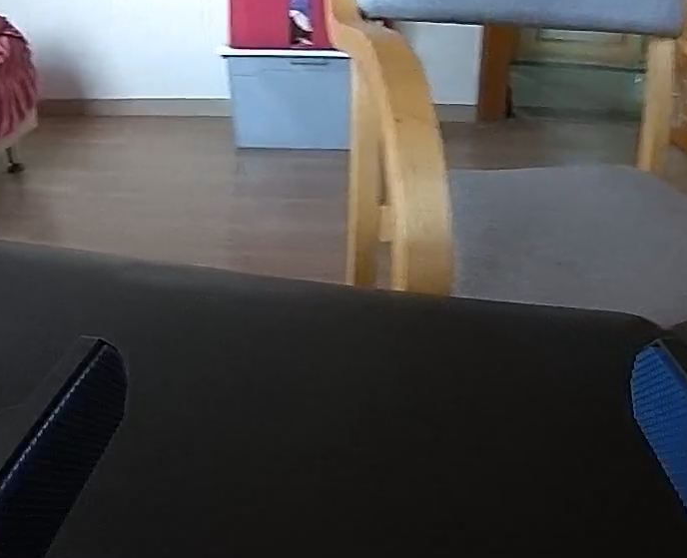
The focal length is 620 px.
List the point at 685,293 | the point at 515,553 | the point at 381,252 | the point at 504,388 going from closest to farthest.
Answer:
the point at 515,553
the point at 504,388
the point at 685,293
the point at 381,252

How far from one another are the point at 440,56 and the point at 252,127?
2.692 ft

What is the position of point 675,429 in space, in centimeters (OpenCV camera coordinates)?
(5.7, 2.9, 9.4)

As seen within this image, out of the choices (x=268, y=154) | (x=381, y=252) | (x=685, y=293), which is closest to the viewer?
(x=685, y=293)

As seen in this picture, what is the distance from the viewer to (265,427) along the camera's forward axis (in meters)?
0.257

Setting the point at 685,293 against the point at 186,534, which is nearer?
the point at 186,534

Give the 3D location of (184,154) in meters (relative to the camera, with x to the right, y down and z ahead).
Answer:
(-0.559, -0.421, 2.061)

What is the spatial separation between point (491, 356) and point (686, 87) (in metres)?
2.377

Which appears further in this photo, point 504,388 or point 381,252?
point 381,252

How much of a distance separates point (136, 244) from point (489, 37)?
1.589 metres

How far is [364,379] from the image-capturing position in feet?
0.934

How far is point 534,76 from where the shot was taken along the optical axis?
2825 mm

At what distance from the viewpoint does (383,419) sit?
0.262 meters

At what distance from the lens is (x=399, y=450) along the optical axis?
9.69 inches

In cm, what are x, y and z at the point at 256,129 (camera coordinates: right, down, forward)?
(-30.1, -50.5, 203.8)

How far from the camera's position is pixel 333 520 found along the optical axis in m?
0.216

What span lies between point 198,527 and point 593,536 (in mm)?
144

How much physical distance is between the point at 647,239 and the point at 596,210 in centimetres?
7.8

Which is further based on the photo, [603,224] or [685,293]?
[603,224]

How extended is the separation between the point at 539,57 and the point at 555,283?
8.970 ft

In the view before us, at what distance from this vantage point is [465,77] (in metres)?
2.318

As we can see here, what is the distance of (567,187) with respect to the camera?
27.36 inches

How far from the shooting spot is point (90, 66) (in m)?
2.294
